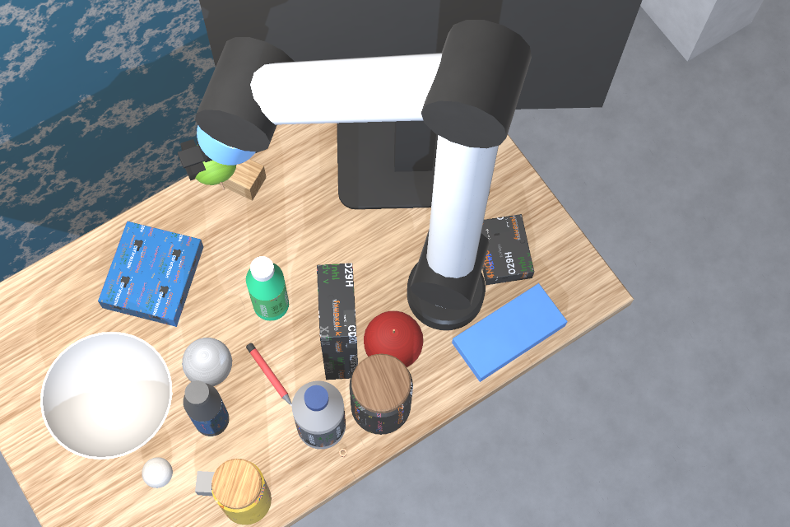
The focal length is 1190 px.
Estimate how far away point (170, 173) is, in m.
2.31
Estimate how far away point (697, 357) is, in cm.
258.8
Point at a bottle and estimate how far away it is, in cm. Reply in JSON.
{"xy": [267, 289], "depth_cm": 155.7}
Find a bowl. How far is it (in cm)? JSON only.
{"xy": [106, 395], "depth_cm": 161.7}
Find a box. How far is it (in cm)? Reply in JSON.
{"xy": [151, 273], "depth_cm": 165.1}
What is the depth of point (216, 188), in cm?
173.2
